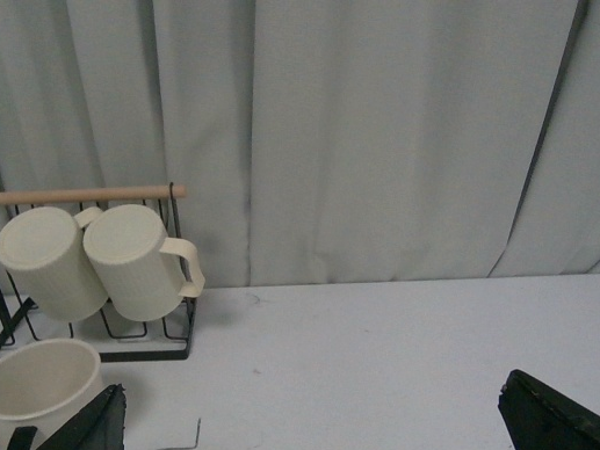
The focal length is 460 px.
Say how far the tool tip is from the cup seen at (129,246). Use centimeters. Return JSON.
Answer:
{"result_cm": 34.3}
